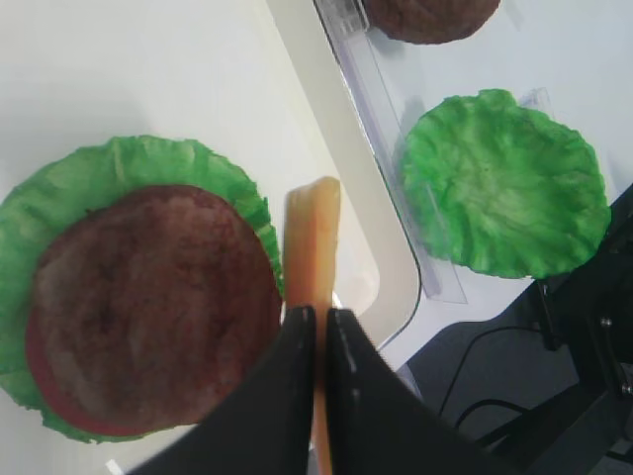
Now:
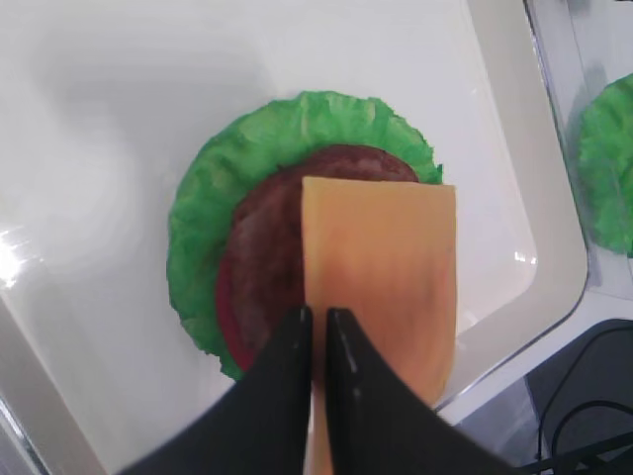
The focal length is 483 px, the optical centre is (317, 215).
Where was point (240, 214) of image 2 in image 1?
[43, 261]
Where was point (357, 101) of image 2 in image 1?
[174, 143]
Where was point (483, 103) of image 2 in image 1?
[312, 138]
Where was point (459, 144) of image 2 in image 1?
[293, 176]
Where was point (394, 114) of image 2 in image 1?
[214, 153]
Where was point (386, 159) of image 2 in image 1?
[199, 196]
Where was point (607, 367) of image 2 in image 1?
[489, 368]
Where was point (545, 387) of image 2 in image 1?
[436, 394]
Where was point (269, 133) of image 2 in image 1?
[80, 178]
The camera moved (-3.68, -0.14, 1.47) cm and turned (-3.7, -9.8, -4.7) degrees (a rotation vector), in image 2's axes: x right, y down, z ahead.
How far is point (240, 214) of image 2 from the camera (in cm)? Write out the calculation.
Same point in image 1: (43, 261)
Lens distortion: small
With the camera's turn undone = (43, 261) rotated by (3.7, 9.8, 4.7) degrees = (143, 210)
Disparity in x = 143 - 240 = -97 px
Pixels from centre = 143 - 317 = -174 px
Depth = (focal length * move right - pixels from centre * move ahead) / disparity = (483 * (-3.68) - (-174) * 1.47) / (-97) = (-1777.44 - (-255.78)) / (-97) = -1521.66 / (-97) = 15.7 cm
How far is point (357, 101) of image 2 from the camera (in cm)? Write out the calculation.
Same point in image 1: (174, 143)
Lens distortion: small
With the camera's turn undone = (174, 143) rotated by (3.7, 9.8, 4.7) degrees = (266, 106)
Disparity in x = 266 - 357 = -91 px
Pixels from centre = 266 - 317 = -51 px
Depth = (focal length * move right - pixels from centre * move ahead) / disparity = (483 * (-3.68) - (-51) * 1.47) / (-91) = (-1777.44 - (-74.97)) / (-91) = -1702.47 / (-91) = 18.7 cm
